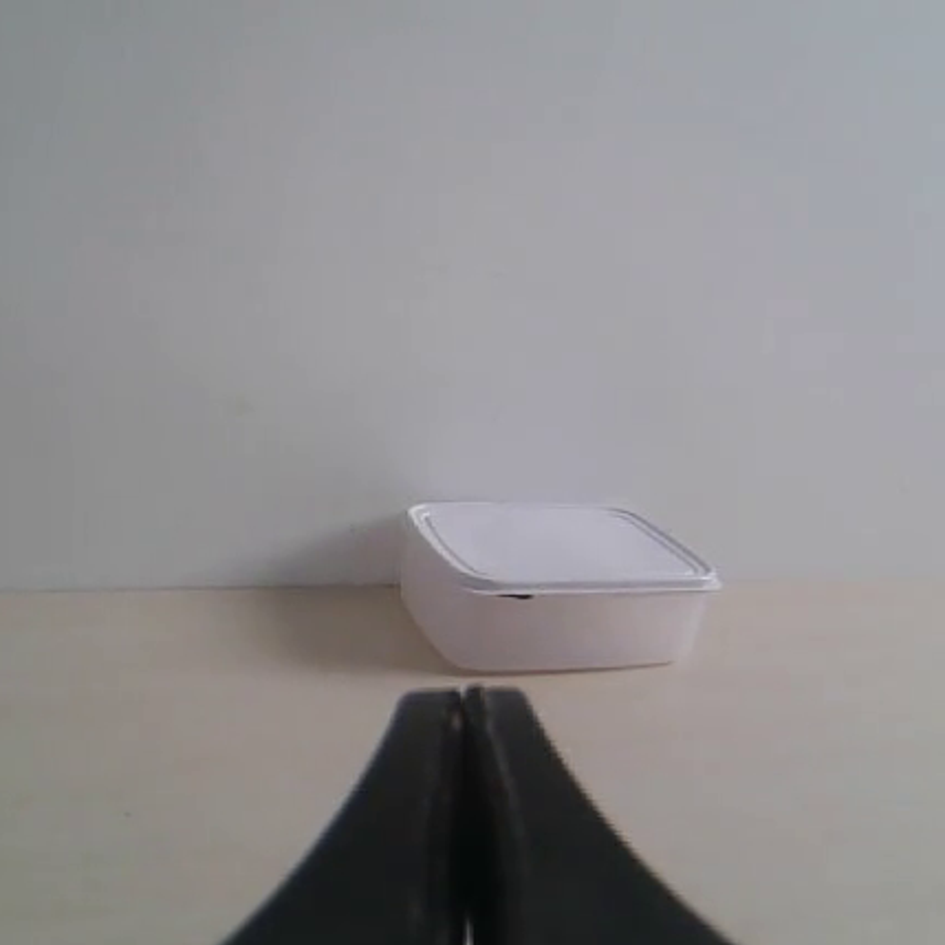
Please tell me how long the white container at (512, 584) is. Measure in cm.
19.8 centimetres
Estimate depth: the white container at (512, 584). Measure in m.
0.620 metres
